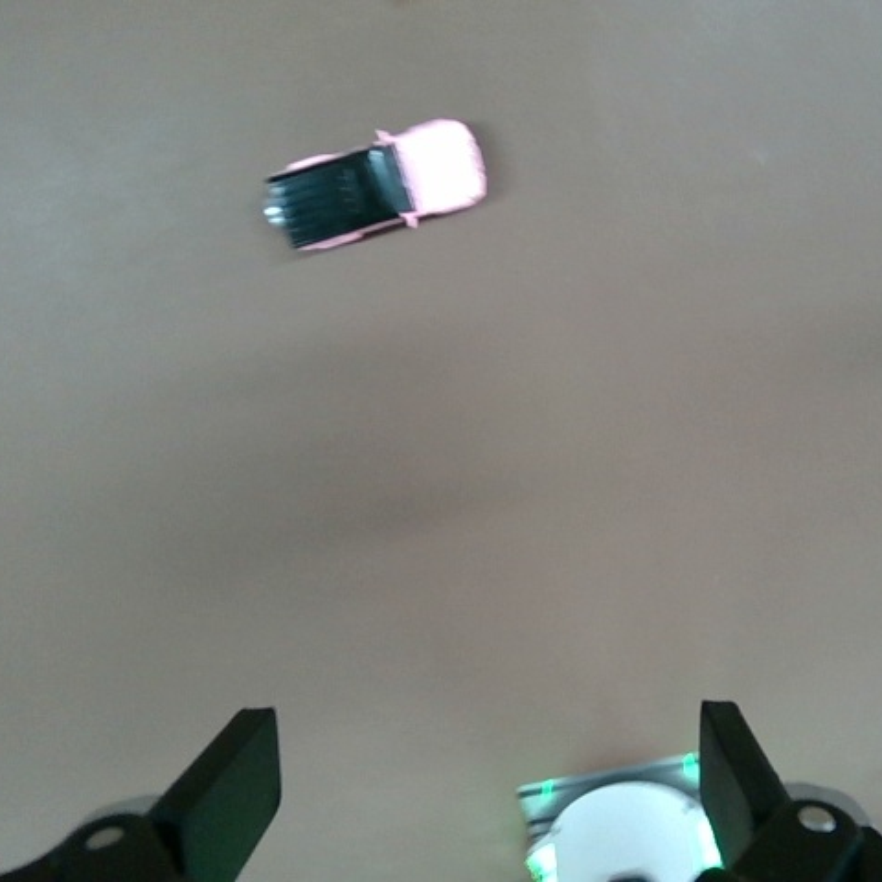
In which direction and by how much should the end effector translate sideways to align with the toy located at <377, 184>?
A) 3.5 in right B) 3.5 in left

B) 3.5 in left

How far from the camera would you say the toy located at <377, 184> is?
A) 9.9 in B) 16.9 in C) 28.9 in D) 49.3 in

B) 16.9 in

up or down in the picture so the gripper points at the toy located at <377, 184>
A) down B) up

B) up

